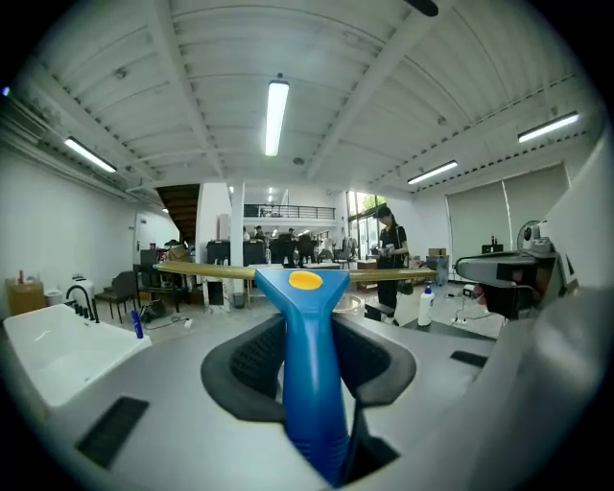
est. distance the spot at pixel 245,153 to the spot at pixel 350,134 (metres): 2.08
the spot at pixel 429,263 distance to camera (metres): 3.76
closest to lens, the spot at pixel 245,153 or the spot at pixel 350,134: spot at pixel 350,134
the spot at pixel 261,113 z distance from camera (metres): 1.64
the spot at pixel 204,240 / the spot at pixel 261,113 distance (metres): 3.11
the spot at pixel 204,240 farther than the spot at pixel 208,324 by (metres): 1.29
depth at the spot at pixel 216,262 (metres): 2.87
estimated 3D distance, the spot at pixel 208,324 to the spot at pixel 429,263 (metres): 5.83
